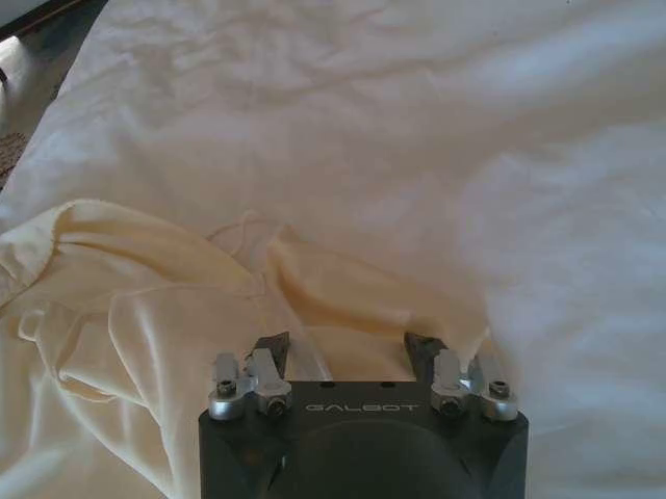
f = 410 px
- closer to camera: the point at (124, 26) or the point at (504, 257)?
= point at (504, 257)
- If I'm looking through this camera, how far away is the point at (118, 362)? Answer in inches. Number only.
= 9.9
- How far from the camera would you say the point at (568, 381) is? Answer in inches. Number only.
= 7.8
- Need the farther of the point at (63, 428) and the point at (27, 37) from the camera.
= point at (27, 37)
- How far is the point at (506, 278) from me, looking through this camera? Answer in inches. Number only.
= 9.2
- Between the point at (124, 26) and the point at (568, 381), how far is it? Answer in inches. Number only.
= 31.5
- how far between the point at (504, 257) and the point at (506, 278)
Answer in inches. Number only.
= 0.5
- Give an estimate of the distance between the point at (63, 428) and the point at (118, 362). Answer in inches. Number only.
= 2.4
